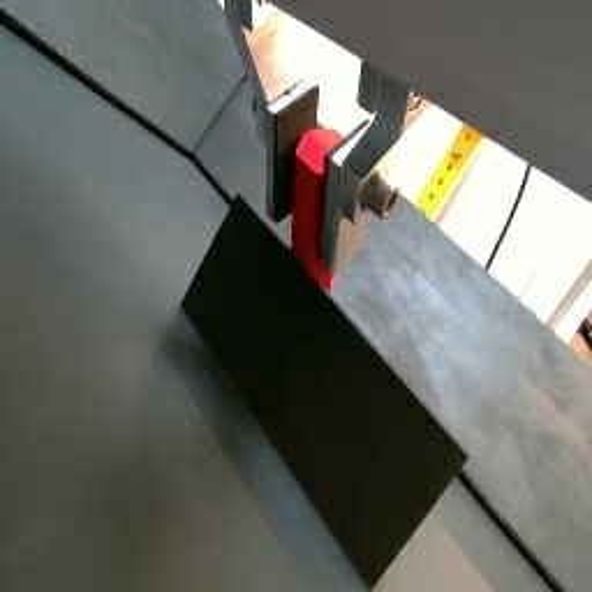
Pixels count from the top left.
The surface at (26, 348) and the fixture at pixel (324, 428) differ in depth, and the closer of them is the surface at (26, 348).
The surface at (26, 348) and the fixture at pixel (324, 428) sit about 0.095 m from each other.
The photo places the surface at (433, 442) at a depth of 0.118 m.
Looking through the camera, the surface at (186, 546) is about 0.085 m away.
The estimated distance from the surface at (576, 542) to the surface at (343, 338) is 0.305 m.
